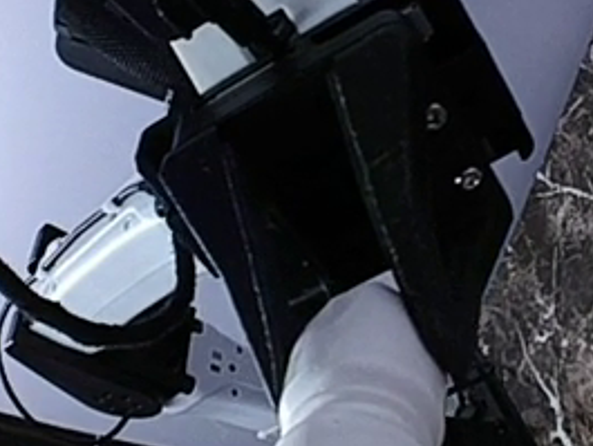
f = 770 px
Query: Which object lies further away from the lens, point (573, 400) or point (27, 173)?
Result: point (27, 173)
Query: Looking at this photo, what's the depth of point (417, 373), in centimetres? Round it. Digits only.
Result: 13
Query: How far away from the viewer does point (249, 214) sit, in centimetres? Round it. Digits only.
Result: 17
Query: How far does the camera sit from point (309, 32), in centimetres? Round it. Digits only.
Result: 20
